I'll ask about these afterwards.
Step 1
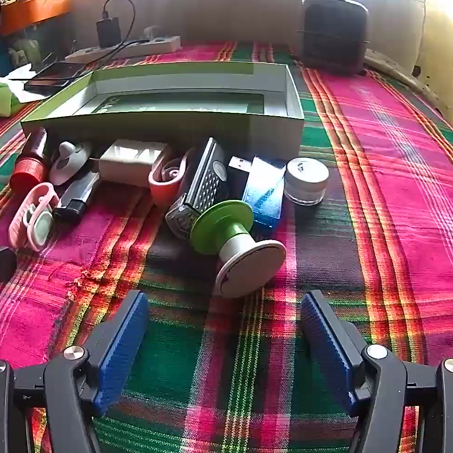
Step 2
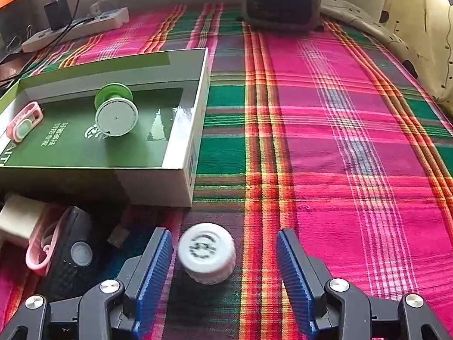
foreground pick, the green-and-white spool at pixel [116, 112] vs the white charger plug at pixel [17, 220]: The white charger plug.
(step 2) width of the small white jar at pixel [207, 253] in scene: 2.7 cm.
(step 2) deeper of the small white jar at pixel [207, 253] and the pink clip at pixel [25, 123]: The pink clip.
